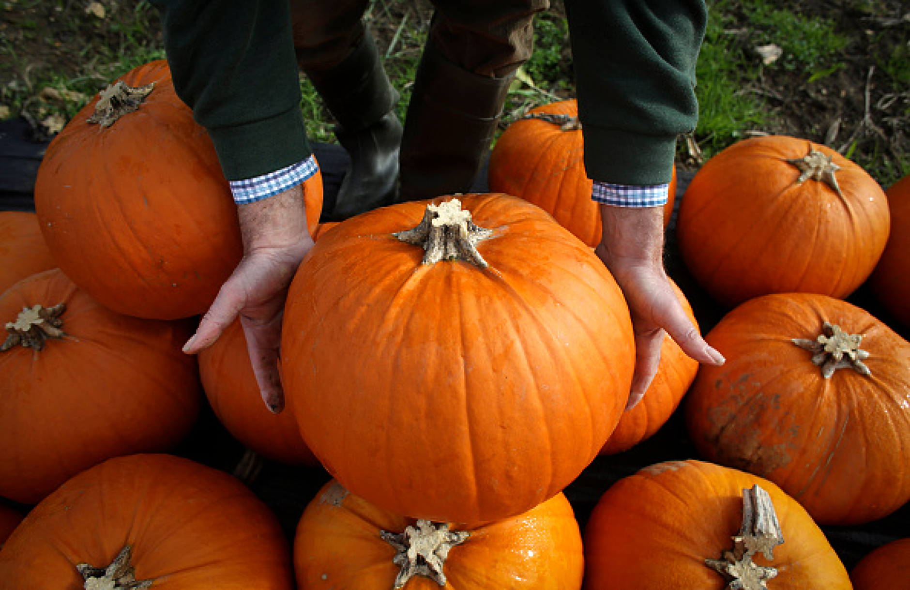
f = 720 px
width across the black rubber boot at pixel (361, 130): 0.119 m
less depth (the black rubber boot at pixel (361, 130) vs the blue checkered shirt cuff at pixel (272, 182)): the blue checkered shirt cuff
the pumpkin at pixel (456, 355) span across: 0.299 m
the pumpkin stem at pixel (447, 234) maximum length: 0.083 m
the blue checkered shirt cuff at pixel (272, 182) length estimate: 0.092 m
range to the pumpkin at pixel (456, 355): 0.592 m
